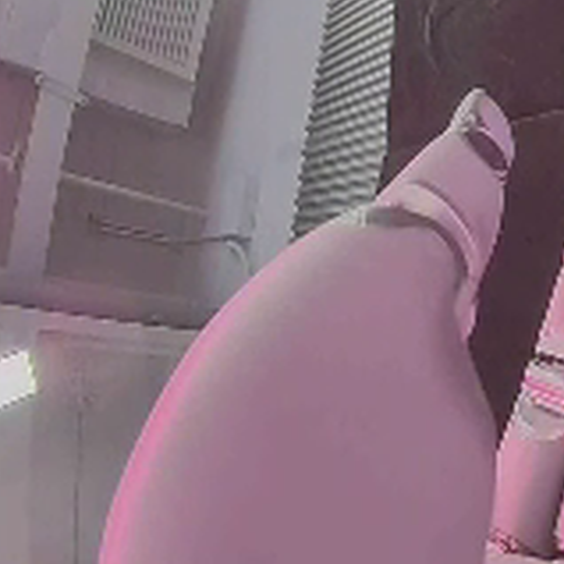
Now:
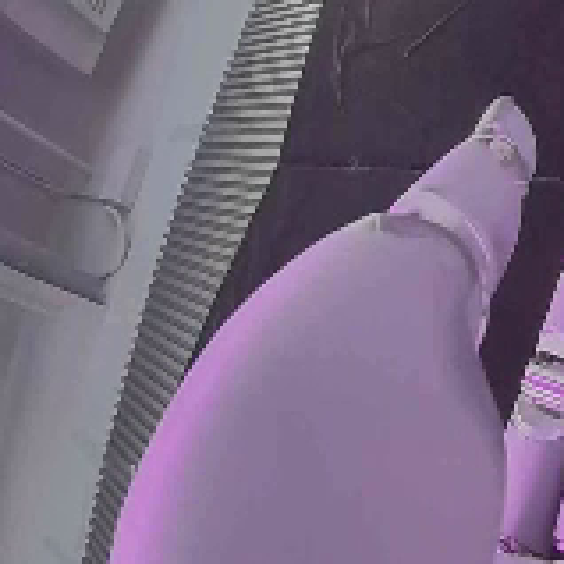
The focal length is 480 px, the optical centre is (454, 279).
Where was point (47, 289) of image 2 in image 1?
[184, 334]
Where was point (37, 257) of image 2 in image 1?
[168, 309]
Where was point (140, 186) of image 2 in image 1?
[255, 213]
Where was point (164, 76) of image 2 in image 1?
[257, 102]
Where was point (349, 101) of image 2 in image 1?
[448, 67]
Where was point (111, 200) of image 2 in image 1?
[230, 235]
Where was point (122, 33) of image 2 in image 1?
[208, 76]
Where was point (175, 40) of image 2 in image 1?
[260, 65]
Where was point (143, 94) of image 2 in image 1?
[240, 125]
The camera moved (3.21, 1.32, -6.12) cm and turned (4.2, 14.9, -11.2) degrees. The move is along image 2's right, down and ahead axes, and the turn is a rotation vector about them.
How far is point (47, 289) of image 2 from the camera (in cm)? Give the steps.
In image 1: (184, 334)
Lens distortion: too large to triangulate
Estimated depth ≈ 147.7 cm
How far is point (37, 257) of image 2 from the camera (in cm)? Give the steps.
In image 1: (168, 309)
Lens distortion: too large to triangulate
Estimated depth ≈ 153.8 cm
